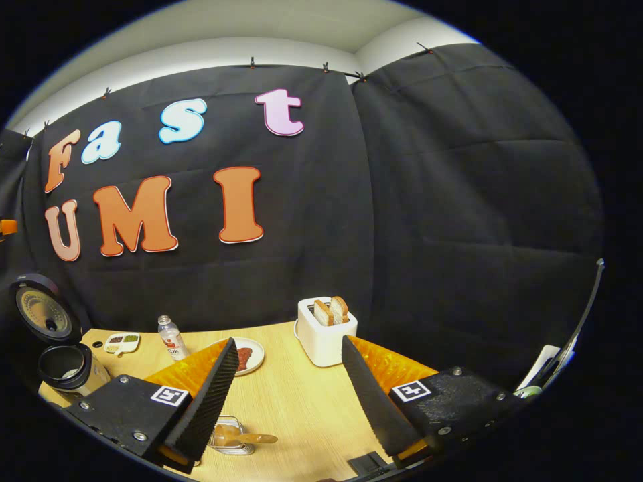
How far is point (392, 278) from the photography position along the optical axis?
2.810 ft

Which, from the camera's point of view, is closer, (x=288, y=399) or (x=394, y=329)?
(x=288, y=399)

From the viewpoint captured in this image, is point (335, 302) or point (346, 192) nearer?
point (335, 302)

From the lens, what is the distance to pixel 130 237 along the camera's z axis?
54.1cm

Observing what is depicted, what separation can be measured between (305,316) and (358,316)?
496 millimetres

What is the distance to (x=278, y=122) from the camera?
0.706 meters

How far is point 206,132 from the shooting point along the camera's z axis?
1.976 ft

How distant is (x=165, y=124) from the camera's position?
0.529m

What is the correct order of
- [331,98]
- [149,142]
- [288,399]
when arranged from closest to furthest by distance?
[288,399], [149,142], [331,98]

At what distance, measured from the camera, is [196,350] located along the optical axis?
1.735ft

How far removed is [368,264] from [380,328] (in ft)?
1.155

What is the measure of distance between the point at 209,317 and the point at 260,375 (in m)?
0.373

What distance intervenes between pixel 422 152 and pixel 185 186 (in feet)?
2.868

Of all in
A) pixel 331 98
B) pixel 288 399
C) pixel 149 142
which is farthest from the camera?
pixel 331 98

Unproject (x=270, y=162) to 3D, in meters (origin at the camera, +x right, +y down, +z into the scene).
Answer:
(-0.175, -0.328, 0.713)

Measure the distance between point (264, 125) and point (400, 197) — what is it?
613 millimetres

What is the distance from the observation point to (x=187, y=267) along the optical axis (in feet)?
2.103

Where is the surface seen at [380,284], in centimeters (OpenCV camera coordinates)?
(26.8, 21.5, 91.4)

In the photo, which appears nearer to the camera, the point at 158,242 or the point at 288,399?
the point at 288,399

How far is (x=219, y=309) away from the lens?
701 mm

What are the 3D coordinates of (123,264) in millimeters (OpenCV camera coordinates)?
(-736, 99, 536)

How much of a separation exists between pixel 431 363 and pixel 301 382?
58.8 centimetres

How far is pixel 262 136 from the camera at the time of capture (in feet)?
2.251
